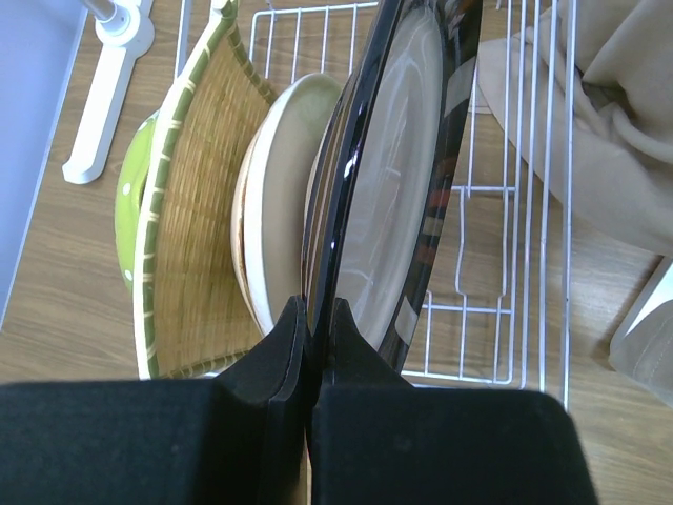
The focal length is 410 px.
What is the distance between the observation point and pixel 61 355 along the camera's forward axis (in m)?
0.472

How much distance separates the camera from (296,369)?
8.5cm

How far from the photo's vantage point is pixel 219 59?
0.227m

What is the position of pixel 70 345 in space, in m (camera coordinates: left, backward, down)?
(0.310, -0.471, 0.102)

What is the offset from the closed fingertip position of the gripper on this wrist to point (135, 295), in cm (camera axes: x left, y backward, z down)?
(9.3, -5.0, 0.0)

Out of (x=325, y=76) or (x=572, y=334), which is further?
(x=572, y=334)

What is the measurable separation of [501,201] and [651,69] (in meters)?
0.163

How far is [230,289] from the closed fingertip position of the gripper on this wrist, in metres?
0.171

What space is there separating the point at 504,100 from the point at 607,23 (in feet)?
0.401

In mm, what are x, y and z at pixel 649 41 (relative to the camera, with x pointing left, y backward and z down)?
(-177, -233, -123)

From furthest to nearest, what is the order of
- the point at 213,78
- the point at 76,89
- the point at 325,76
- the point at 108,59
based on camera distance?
the point at 76,89, the point at 108,59, the point at 325,76, the point at 213,78

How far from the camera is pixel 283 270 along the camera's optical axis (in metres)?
0.225

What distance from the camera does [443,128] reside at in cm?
23.3

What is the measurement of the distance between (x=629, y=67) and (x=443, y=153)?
148 mm

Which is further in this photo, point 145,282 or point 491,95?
point 491,95

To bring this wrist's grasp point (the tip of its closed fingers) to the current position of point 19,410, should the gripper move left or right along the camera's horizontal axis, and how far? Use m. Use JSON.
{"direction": "left", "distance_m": 0.019}

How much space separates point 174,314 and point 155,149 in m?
0.090

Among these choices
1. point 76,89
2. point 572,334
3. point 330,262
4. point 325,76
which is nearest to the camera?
point 330,262

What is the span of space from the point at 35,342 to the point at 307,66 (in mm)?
447

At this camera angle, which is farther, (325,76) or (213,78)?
(325,76)

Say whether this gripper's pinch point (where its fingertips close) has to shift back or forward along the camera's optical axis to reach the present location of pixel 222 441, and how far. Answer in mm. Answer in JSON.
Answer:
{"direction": "back", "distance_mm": 108}

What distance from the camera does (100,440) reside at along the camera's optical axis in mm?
31

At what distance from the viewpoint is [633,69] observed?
0.865ft

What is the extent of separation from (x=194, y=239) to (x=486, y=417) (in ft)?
0.789

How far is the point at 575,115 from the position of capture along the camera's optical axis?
0.347 m

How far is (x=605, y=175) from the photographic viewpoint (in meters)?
0.281

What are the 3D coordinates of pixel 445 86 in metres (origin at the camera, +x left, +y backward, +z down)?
(-0.056, -0.217, -0.090)
